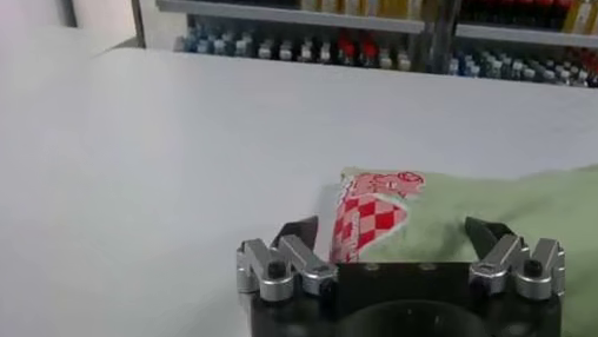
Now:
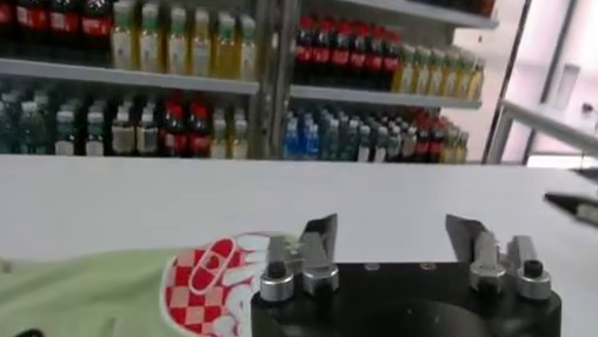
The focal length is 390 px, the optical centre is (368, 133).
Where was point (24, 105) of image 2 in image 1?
[237, 43]
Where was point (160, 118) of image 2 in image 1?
[335, 56]
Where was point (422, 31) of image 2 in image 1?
out of view
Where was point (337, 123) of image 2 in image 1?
[500, 65]
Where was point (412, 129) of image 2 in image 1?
[583, 74]
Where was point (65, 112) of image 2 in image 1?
[263, 49]
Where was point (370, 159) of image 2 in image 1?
hidden
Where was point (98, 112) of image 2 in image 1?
[287, 50]
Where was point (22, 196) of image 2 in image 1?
[284, 87]
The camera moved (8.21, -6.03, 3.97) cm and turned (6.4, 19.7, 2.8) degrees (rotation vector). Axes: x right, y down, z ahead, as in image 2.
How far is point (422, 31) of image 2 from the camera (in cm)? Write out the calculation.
In image 1: out of view, so can't triangulate
Depth by eye: about 191.3 cm
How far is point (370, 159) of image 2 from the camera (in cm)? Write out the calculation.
In image 1: hidden, so can't triangulate
Depth by eye: about 163.2 cm
